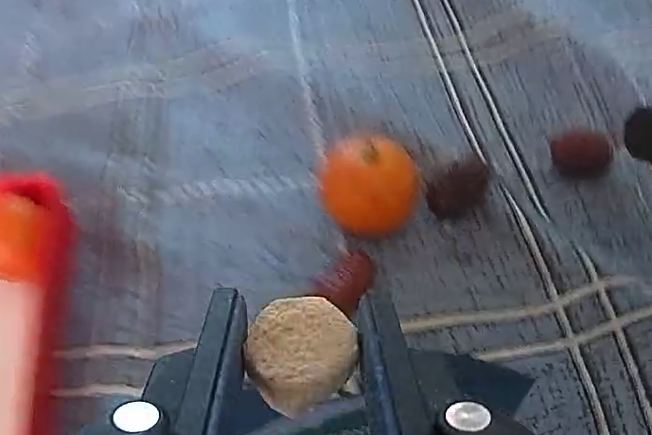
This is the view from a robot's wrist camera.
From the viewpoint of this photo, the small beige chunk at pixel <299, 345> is 11.3 centimetres away.
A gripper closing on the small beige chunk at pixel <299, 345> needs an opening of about 2.3 centimetres.
